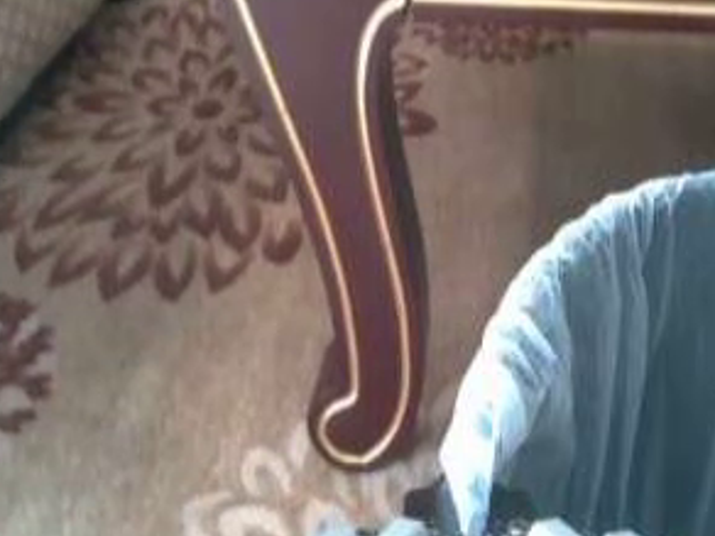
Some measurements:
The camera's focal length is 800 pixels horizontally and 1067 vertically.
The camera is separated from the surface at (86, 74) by 44.9 inches.
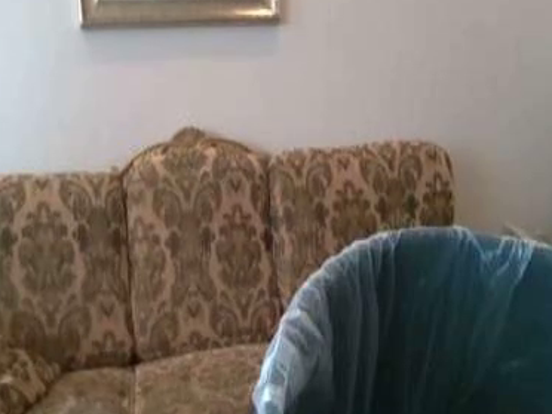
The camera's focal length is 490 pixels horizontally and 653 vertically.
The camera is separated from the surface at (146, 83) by 77.6 inches.
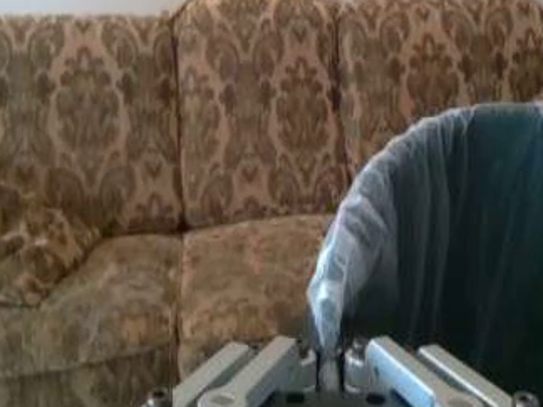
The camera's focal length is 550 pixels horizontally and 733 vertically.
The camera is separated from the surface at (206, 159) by 68.2 inches.
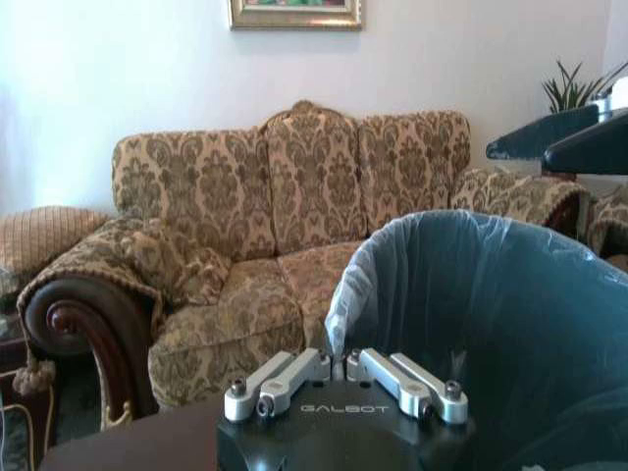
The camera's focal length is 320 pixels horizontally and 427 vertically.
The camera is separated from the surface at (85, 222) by 57.8 inches.
